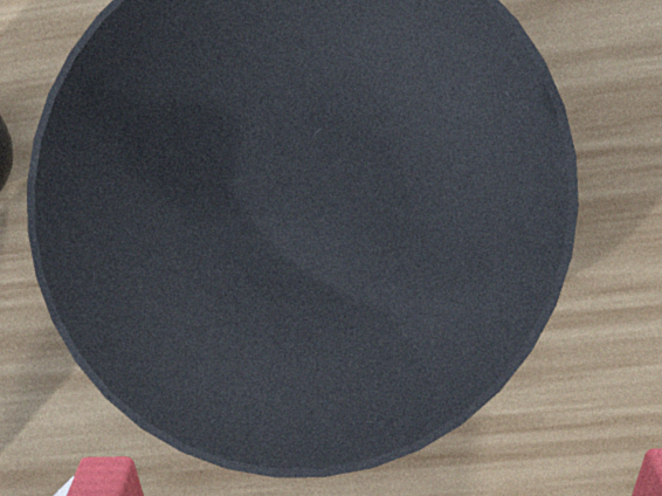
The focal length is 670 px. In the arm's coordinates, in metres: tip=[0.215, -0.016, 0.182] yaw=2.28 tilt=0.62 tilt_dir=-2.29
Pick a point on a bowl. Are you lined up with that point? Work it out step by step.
Bowl: at (302, 212)
Going straight down, the gripper lands at: (404, 396)
Gap right in the image ≈ -0.042 m
Gap up in the image ≈ 0.070 m
Image right, in the arm's axes = (cos(yaw), sin(yaw)) = (cos(2.28), sin(2.28)) = (-0.651, 0.759)
Image up, in the arm's axes = (-sin(yaw), cos(yaw)) = (-0.759, -0.651)
Move = gap right × image right + gap up × image up = -0.042 × (-0.651, 0.759) + 0.070 × (-0.759, -0.651) = (-0.026, -0.077) m
Goal = tip + move = (0.215, -0.016) + (-0.026, -0.077) = (0.189, -0.093) m
Distance to move = √((-0.026)² + (-0.077)²) = 0.081 m
Lined up (within 0.02 m)? 0.081 ≥ 0.02, so no
